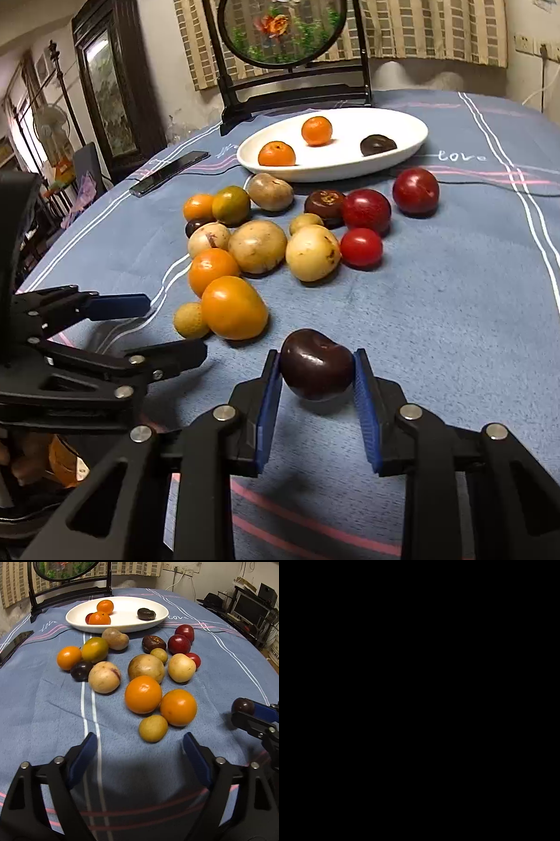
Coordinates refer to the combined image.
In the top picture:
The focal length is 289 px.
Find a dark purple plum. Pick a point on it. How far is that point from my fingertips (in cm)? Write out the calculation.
Where the fingertips would meet: pixel (321, 364), depth ≈ 12.9 cm
Dark purple plum: pixel (316, 363), depth ≈ 10.2 cm
Ahead = object depth - fingertip depth = 10.2 - 12.9 = -2.7 cm
Right of the fingertips ≈ -0.2 cm
Down from the fingertips ≈ -0.8 cm
Total distance = √(ahead² + right² + down²) = √((-2.7)² + (-0.2)² + (-0.8)²) = 2.8 cm
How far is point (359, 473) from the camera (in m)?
0.107
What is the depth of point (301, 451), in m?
0.119
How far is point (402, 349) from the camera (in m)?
0.152
